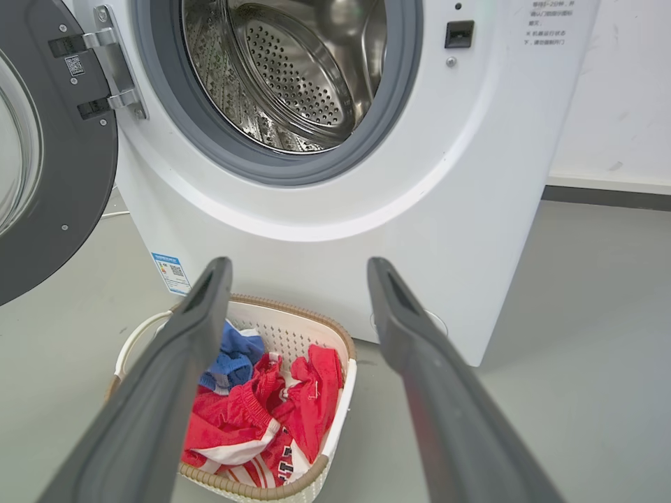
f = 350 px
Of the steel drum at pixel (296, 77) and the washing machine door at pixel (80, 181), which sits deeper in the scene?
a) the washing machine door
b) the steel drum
b
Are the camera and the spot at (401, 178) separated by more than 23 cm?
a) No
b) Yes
b
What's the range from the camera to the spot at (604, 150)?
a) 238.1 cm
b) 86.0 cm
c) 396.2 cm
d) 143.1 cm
b
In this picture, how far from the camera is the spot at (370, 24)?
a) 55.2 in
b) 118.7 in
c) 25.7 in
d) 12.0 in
c
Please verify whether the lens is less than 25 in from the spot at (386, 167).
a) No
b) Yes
b
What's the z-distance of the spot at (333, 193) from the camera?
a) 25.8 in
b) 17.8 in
b
